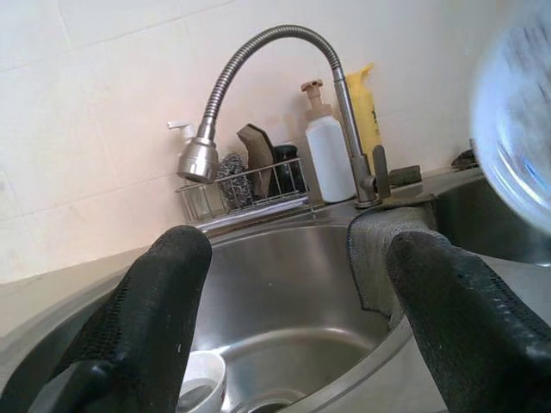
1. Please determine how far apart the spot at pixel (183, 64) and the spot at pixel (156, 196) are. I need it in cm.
That's roughly 22.7 centimeters.
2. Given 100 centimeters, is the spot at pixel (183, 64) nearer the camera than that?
yes
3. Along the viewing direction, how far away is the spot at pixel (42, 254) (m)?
0.629 meters, roughly.
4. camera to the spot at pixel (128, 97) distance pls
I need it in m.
0.583 meters.
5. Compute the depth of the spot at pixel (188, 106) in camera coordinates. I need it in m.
It's roughly 0.586 meters from the lens.
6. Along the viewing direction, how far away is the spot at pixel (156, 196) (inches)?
It's 24.1 inches away.
